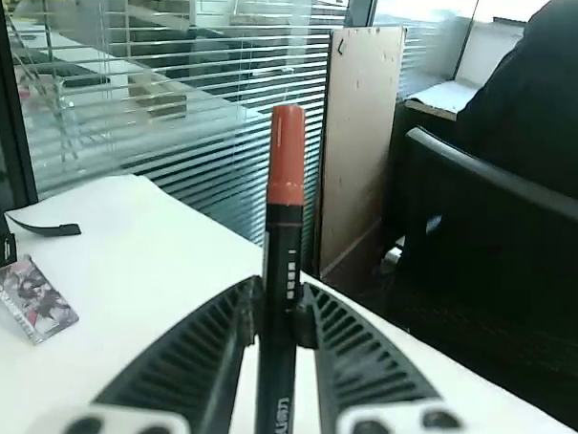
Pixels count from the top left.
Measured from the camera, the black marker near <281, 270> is 13.1 cm away.
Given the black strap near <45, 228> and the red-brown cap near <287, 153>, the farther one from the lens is the black strap.
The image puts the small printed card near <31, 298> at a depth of 45.6 cm.
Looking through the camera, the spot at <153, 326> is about 46.3 cm away.
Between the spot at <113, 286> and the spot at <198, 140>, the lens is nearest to the spot at <113, 286>.
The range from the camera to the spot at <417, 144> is 58.8 cm.
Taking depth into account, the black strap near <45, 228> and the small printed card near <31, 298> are 13.4 cm apart.
